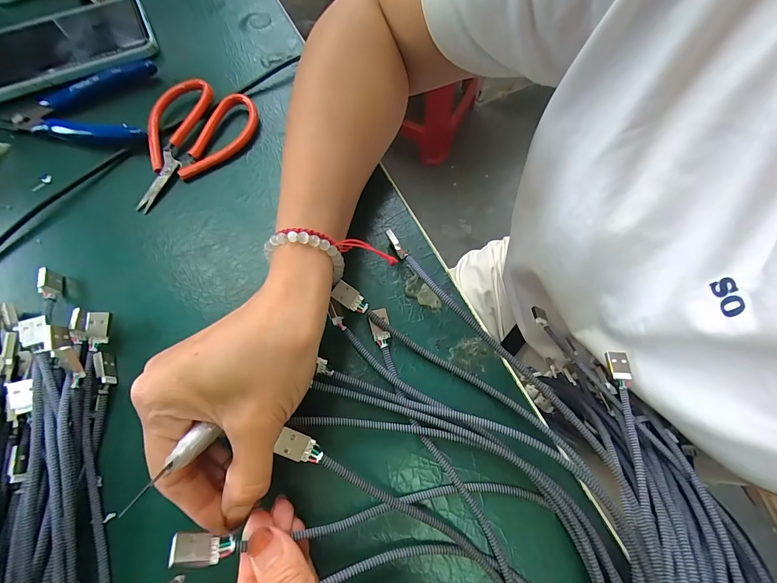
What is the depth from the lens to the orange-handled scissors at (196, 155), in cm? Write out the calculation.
Opposite edges: (137, 205), (258, 127)
Physical size across the line of sight ≈ 10.7 cm
Size in pixels = √((258 − 137)² + (205 − 127)²) = 144 px
Focal length ≈ 360 px
Depth = focal length × physical size ÷ size in pixels = 360 × 10.7 ÷ 144 = 26.7 cm
